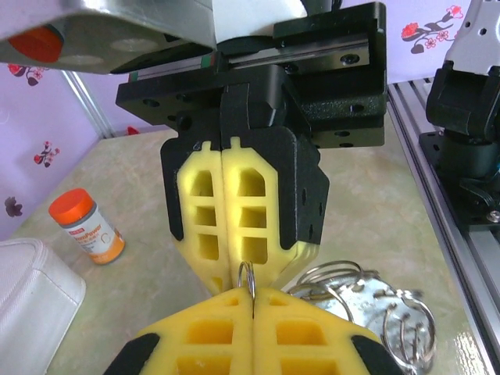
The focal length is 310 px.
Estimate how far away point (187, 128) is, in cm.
11.9
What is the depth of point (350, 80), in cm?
11.0
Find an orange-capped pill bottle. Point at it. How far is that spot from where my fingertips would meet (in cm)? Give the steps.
Where the fingertips would meet: at (253, 283), depth ~ 9.5 cm
Orange-capped pill bottle: at (75, 211), depth ~ 38.9 cm
Ahead = object depth - fingertip depth = 38.9 - 9.5 = 29.4 cm
Right of the fingertips ~ -22.4 cm
Down from the fingertips ~ 0.1 cm
Distance = sqrt(ahead**2 + right**2 + down**2) = sqrt(29.4**2 + (-22.4)**2 + 0.1**2) = 37.0 cm
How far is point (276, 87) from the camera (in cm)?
9.7
